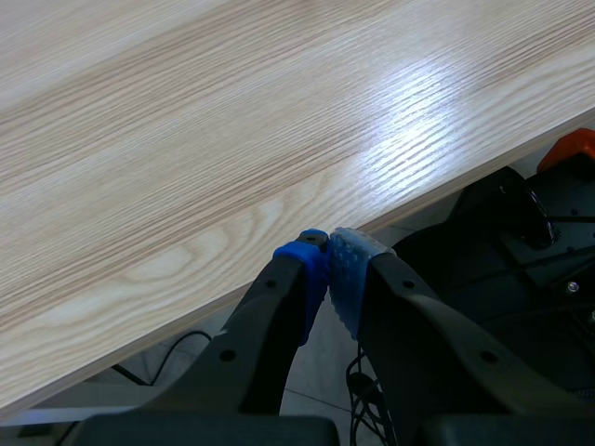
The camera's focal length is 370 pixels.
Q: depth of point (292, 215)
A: ~178 millimeters
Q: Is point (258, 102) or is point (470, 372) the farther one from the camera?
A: point (258, 102)
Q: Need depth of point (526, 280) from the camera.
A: ~321 millimeters
